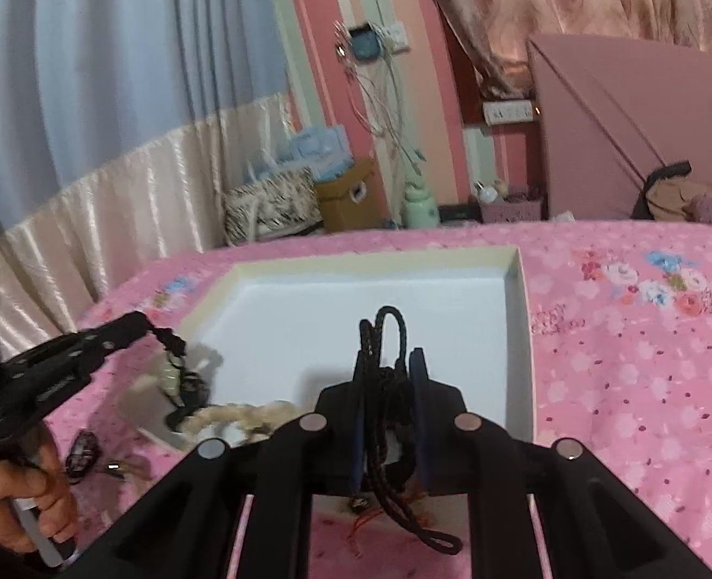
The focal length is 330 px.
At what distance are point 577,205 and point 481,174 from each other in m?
0.318

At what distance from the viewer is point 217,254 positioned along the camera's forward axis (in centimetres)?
52.0

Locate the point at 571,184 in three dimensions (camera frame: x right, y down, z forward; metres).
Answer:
(0.565, -0.275, 0.722)

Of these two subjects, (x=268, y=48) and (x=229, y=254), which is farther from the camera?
(x=268, y=48)

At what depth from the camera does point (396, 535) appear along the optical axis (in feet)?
0.481

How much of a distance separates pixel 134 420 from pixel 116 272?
0.466 metres

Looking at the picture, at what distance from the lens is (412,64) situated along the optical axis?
0.805 m

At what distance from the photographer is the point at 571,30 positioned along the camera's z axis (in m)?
0.568

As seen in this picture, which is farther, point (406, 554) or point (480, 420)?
point (406, 554)

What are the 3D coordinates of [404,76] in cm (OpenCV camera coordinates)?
(13.0, -62.3, 83.7)

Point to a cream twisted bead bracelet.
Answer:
[235,414]

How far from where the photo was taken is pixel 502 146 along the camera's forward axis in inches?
34.12

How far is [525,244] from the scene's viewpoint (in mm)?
315

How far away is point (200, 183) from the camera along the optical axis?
645 mm

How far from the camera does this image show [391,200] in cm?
110.1

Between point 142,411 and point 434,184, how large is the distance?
98.7 cm

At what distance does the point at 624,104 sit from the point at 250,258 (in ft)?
3.138

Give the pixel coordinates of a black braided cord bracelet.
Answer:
[387,327]

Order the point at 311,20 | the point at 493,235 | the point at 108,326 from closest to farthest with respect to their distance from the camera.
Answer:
the point at 108,326
the point at 493,235
the point at 311,20
